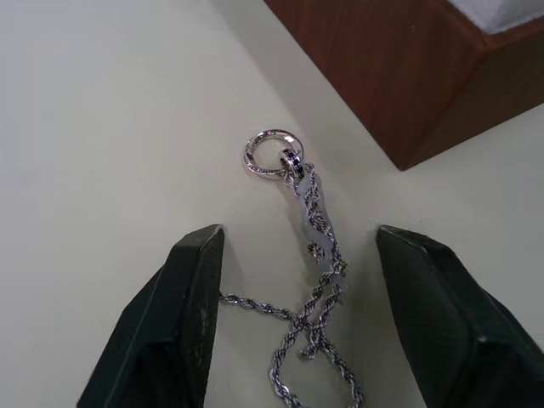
[request] Work out how far pixel 340,169 is from the camera's viewpoint. Measure in inches. Number only.
[reply] 4.6
[request] what depth is pixel 268,163 at
Measure in inches. Number only.
[reply] 4.6
[request] Need the farther of pixel 237,89 and pixel 262,311 from the camera.
[reply] pixel 237,89
[request] From the camera, how far is pixel 461,106, in inches? Number only.
[reply] 3.6
[request] Along the viewing direction, how far away is pixel 240,226, in inches? Number only.
[reply] 4.2
[request] What is the direct line distance between pixel 262,311 and pixel 461,106, in inches? Number only.
[reply] 3.1
[request] Guess how far pixel 359,279 is from the lens. Measure in inches. Number only.
[reply] 4.0
